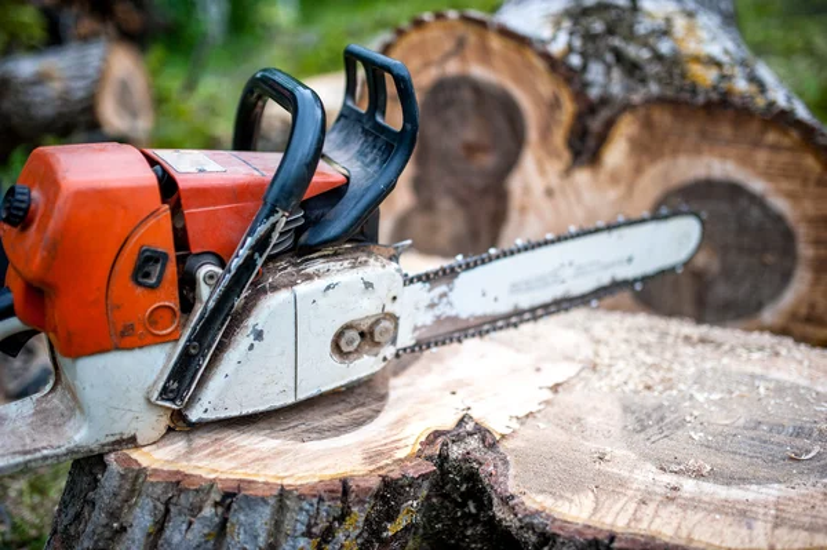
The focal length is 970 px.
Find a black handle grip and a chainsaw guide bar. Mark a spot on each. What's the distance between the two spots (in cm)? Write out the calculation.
Black handle grip: pixel (259, 226), depth ~ 78.1 cm
Chainsaw guide bar: pixel (557, 305), depth ~ 104.3 cm
Difference across the image ~ 28.8 cm
Depth difference = 104.3 - 78.1 = 26.2 cm
Straight-line distance = sqrt(difference across the image**2 + depth difference**2) = sqrt(28.8**2 + 26.2**2) = 38.9 cm
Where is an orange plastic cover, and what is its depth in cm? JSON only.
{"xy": [226, 192], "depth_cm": 80.1}
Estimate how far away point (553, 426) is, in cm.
87.6
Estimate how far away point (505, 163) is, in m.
1.404
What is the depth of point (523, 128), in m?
1.363
